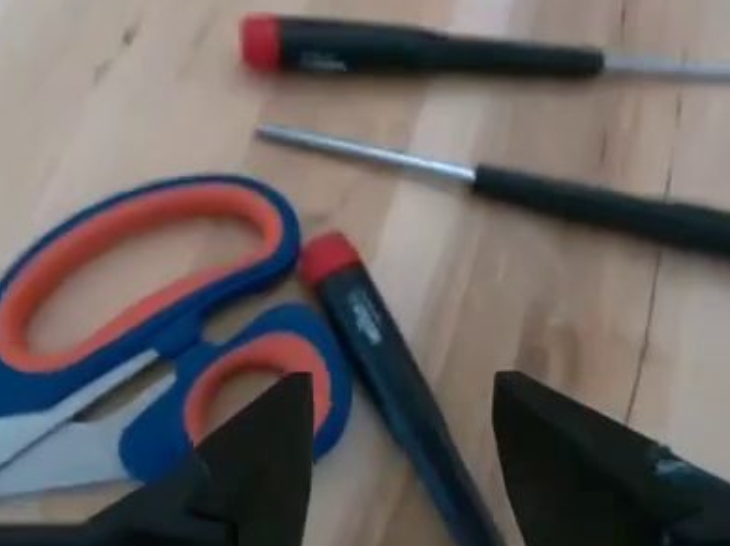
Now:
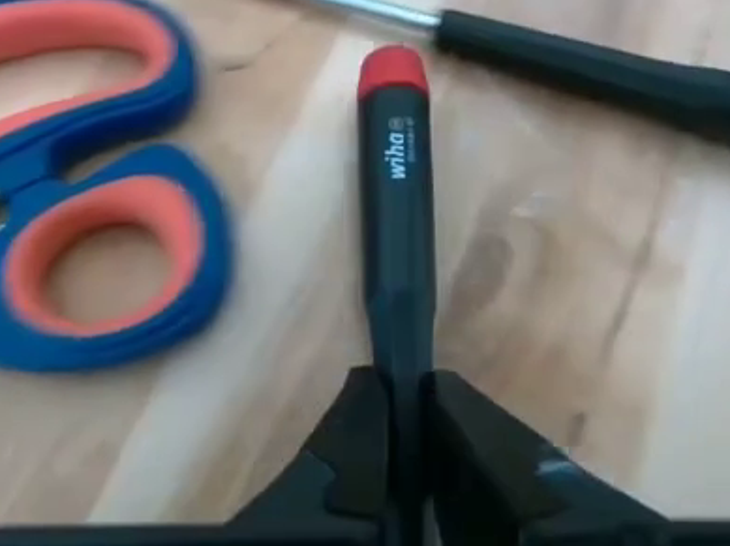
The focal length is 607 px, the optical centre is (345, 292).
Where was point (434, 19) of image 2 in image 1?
[470, 172]
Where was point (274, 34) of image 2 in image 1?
[347, 190]
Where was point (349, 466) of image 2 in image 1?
on the gripper
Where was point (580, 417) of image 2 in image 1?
hidden
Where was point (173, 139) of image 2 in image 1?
[281, 287]
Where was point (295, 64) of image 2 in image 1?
[367, 215]
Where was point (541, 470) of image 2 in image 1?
on the gripper
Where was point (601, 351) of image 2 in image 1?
hidden
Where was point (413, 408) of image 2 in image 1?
on the gripper
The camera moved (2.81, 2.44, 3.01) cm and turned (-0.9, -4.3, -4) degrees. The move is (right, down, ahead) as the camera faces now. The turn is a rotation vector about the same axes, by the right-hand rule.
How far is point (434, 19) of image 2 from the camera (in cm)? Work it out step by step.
Match in image 1: (470, 172)
Lens distortion: small
Corrected for the turn = (470, 172) rotated by (0.9, 4.3, 4) degrees = (527, 171)
Parallax in y = 171 − 19 = 152 px
Pixels from centre = 171 − 292 = -121 px
Depth = (focal length × move down − pixels from centre × move ahead) ÷ parallax = (607 × 2.44 − (-121) × 3.01) ÷ 152 = (1481.08 − (-364.21)) ÷ 152 = 1845.29 ÷ 152 = 12.1 cm
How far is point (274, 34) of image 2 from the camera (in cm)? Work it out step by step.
Match in image 1: (347, 190)
Lens distortion: small
Corrected for the turn = (347, 190) rotated by (0.9, 4.3, 4) degrees = (400, 182)
Parallax in y = 182 − 34 = 148 px
Pixels from centre = 182 − 292 = -110 px
Depth = (focal length × move down − pixels from centre × move ahead) ÷ parallax = (607 × 2.44 − (-110) × 3.01) ÷ 148 = (1481.08 − (-331.1)) ÷ 148 = 1812.18 ÷ 148 = 12.2 cm
